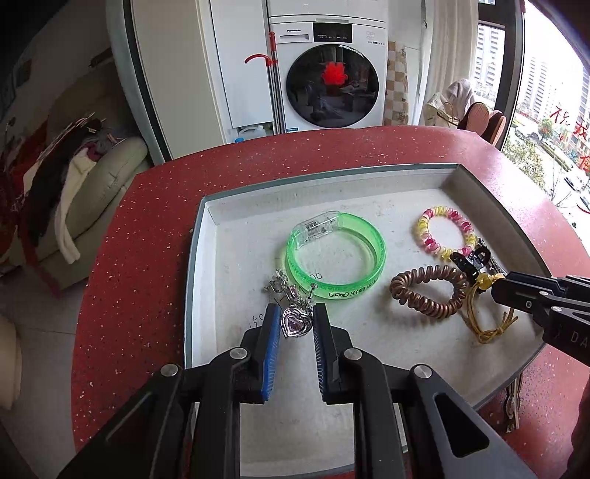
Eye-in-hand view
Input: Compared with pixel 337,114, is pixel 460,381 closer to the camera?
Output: yes
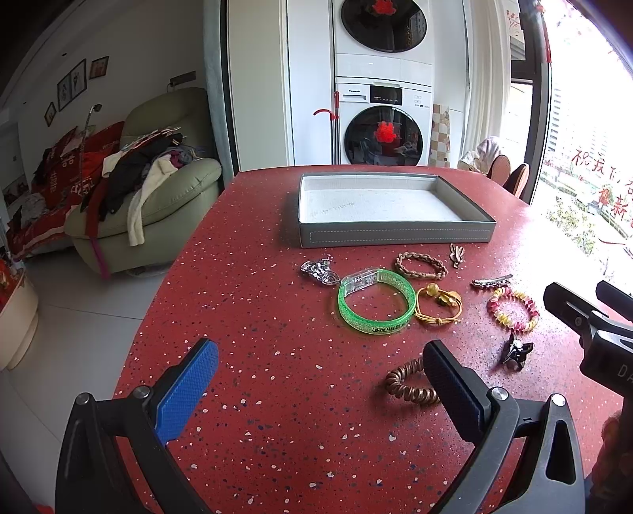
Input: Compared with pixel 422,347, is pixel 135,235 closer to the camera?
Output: no
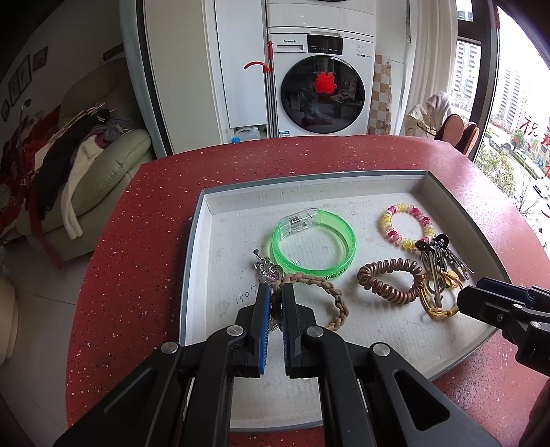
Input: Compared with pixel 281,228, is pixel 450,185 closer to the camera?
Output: no
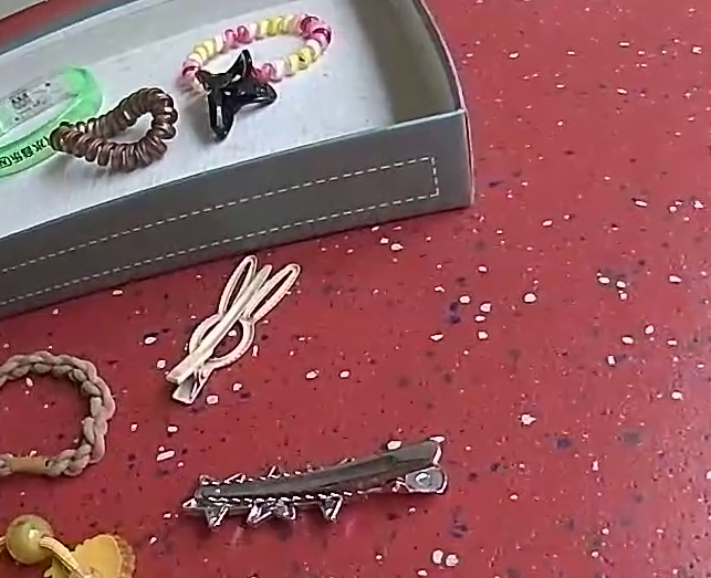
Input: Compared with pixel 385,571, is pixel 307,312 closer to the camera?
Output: no
